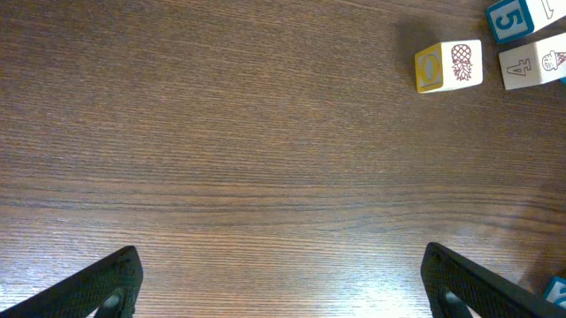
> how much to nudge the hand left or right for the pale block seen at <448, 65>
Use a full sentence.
Lining my fingers up with the pale block seen at <448, 65> takes a sideways move of 0.11 metres right.
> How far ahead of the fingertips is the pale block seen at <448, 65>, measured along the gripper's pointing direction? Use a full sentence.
Along the gripper's pointing direction, the pale block seen at <448, 65> lies ahead of the fingertips by 0.13 metres.
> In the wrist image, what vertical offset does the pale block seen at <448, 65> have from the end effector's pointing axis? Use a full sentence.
In the wrist camera image, the vertical offset of the pale block seen at <448, 65> from the gripper's pointing line is 0.04 metres up.
